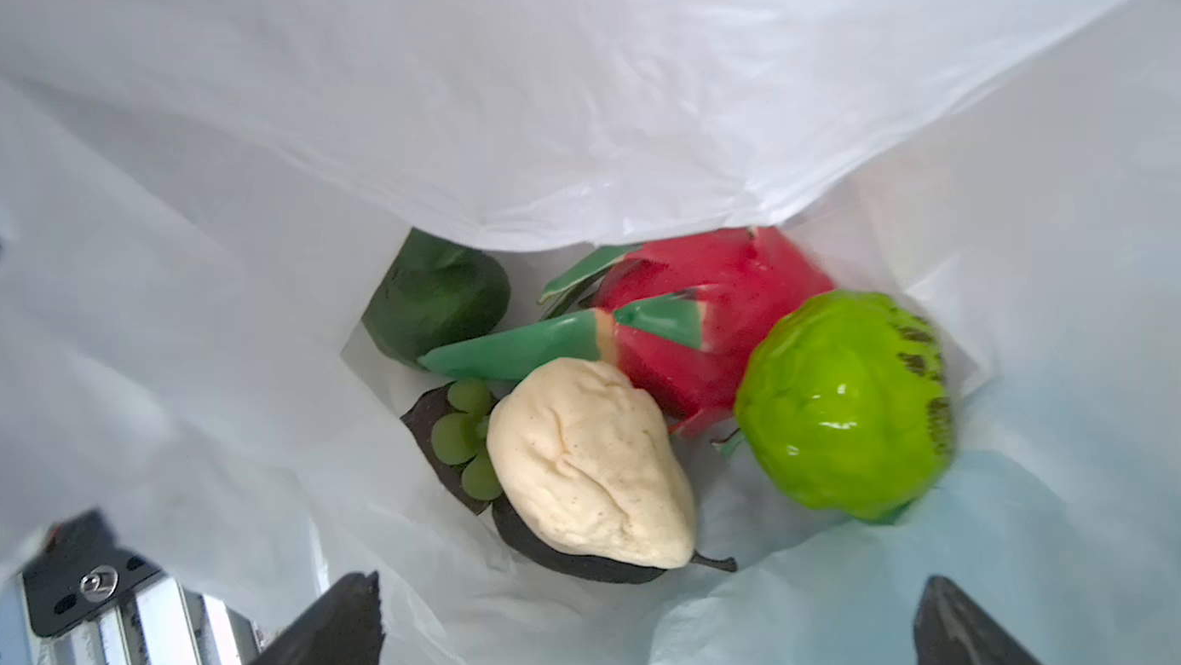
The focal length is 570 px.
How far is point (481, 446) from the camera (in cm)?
26.6
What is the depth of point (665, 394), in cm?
25.4
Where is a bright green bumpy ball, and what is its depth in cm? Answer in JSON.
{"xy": [839, 405], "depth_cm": 19.6}
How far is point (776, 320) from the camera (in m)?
0.24
